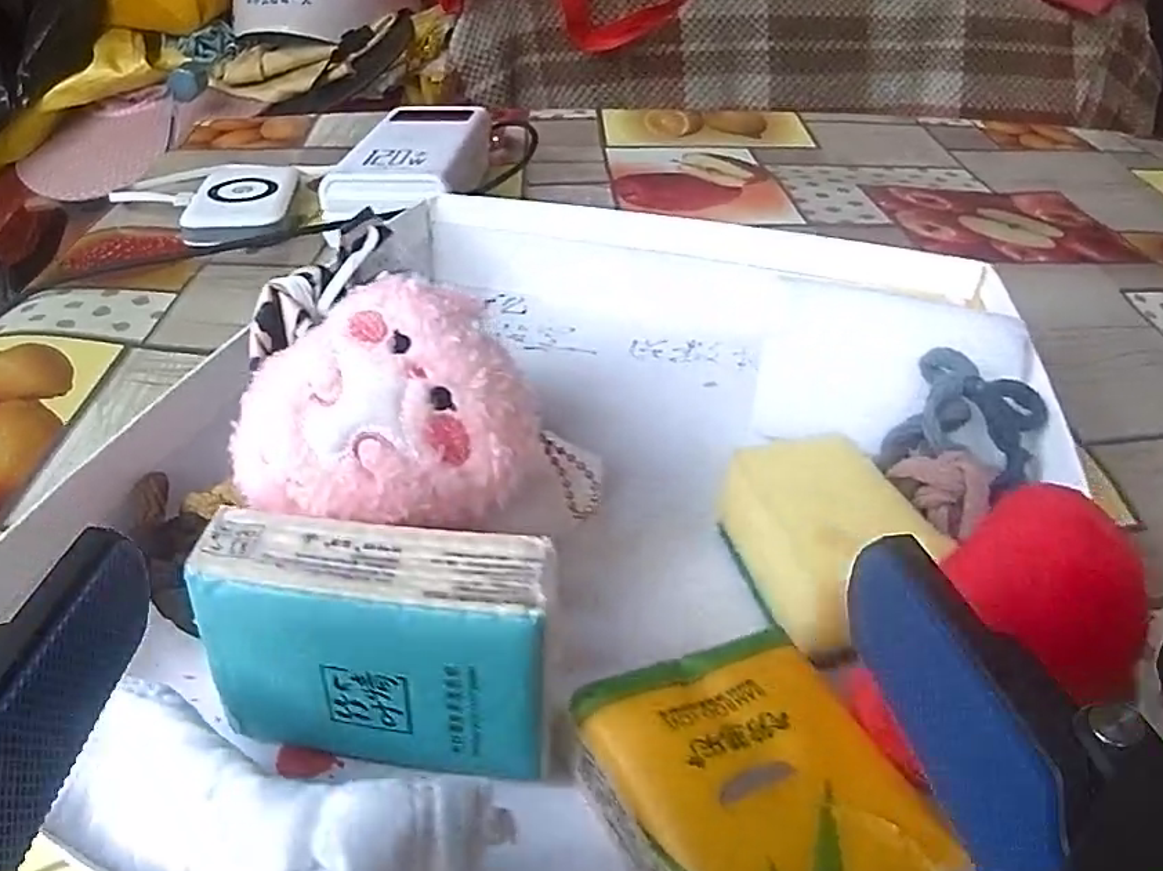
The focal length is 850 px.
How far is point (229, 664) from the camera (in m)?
0.16
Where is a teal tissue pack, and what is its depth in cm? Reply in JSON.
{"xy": [376, 653], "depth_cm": 15.2}
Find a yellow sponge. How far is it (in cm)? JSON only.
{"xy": [797, 515], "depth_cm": 19.7}
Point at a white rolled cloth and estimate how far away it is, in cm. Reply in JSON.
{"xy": [286, 846], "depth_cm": 10.6}
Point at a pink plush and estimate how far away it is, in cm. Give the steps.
Position in the image: (369, 418)
Opposite edges: (247, 386), (537, 411)
Apparent size = √((537 - 247)² + (411 - 386)²) = 291 px
Actual size ≈ 6.9 cm
Distance from the camera = focal length × actual size / apparent size = 850 × 6.9 / 291 = 20.2 cm
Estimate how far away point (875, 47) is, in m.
0.72
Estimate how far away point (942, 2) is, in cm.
68.4
